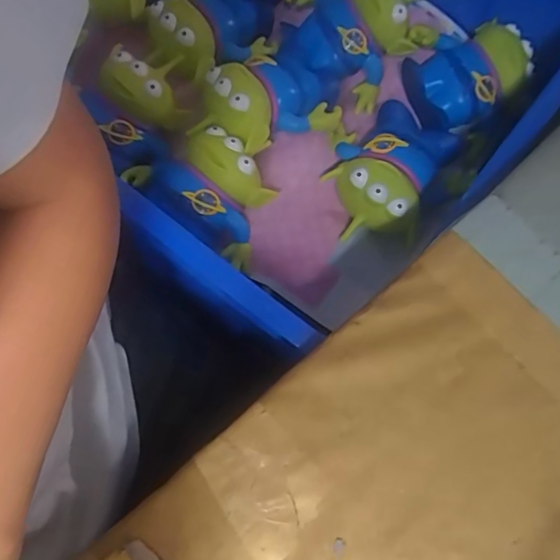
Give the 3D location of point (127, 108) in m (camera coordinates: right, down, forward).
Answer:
(-0.152, -0.170, 0.510)

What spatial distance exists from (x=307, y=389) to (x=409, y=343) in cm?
7.2

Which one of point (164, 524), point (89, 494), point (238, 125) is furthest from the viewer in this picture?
point (238, 125)

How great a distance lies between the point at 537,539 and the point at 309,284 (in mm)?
283

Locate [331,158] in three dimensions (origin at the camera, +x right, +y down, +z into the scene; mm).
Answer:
(57, -134, 566)

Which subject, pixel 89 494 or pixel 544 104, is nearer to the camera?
pixel 89 494

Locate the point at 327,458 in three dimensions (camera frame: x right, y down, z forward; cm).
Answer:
(2.8, 10.5, 30.1)

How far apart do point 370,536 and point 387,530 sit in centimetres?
1.1

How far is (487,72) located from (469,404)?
0.418 metres

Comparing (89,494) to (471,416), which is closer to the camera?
(471,416)

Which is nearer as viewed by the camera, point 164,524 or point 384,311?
point 164,524

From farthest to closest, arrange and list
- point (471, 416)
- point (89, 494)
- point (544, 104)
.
point (544, 104) → point (89, 494) → point (471, 416)

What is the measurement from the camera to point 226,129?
505mm

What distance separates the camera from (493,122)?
0.592 metres

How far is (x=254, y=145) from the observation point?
19.93 inches

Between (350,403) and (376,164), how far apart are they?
275mm

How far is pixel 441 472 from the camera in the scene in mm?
303

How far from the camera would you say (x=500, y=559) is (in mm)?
286

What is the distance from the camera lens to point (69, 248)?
0.837 feet

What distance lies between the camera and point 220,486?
0.966 ft

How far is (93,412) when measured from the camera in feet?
1.101

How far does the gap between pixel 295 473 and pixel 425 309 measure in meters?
0.131

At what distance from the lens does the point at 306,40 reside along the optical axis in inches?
23.77
